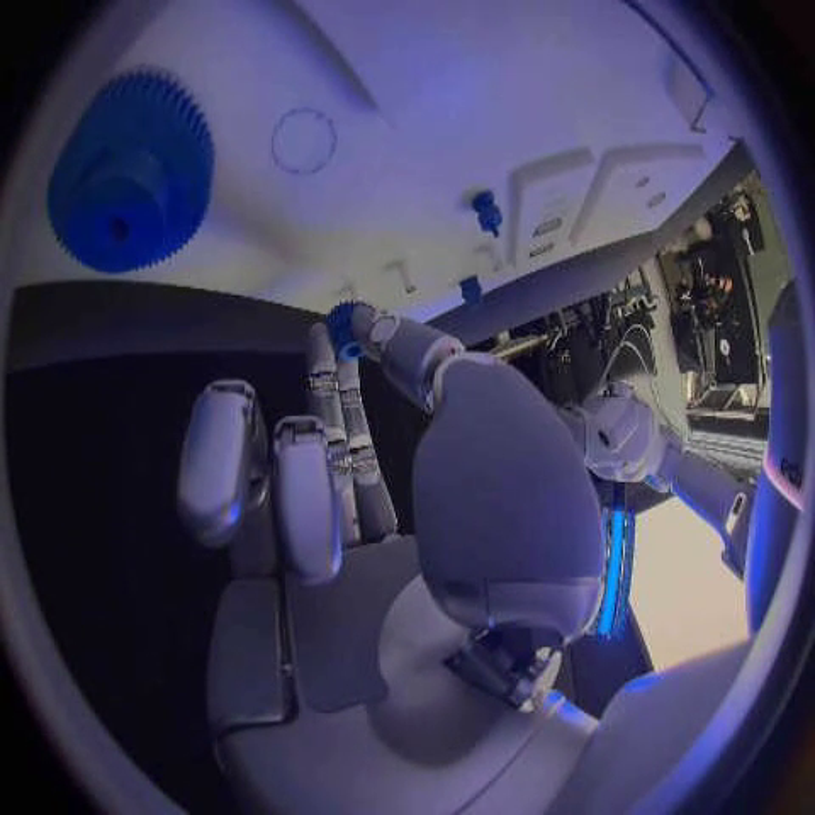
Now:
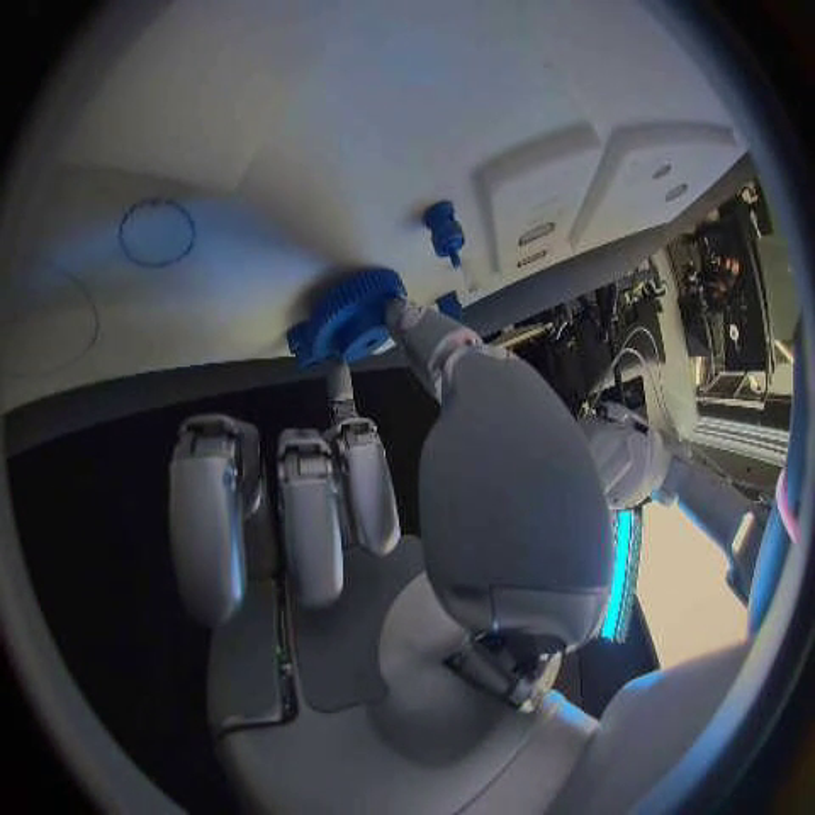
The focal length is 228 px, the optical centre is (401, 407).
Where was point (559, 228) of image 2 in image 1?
[564, 224]
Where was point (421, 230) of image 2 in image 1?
[471, 212]
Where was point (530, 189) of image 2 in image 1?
[547, 189]
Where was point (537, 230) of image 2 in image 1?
[548, 223]
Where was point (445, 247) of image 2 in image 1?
[488, 223]
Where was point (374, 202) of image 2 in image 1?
[445, 180]
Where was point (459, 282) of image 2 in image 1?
[484, 266]
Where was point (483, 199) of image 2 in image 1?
[514, 193]
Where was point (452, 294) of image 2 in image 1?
[474, 278]
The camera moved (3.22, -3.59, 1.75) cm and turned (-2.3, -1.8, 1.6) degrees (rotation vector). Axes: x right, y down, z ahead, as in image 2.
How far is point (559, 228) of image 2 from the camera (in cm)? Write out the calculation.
Match in image 1: (564, 224)
Lens distortion: too large to triangulate
Depth by eye ≈ 10.9 cm
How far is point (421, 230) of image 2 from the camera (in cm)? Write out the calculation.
Match in image 1: (471, 212)
Lens distortion: too large to triangulate
Depth by eye ≈ 9.4 cm
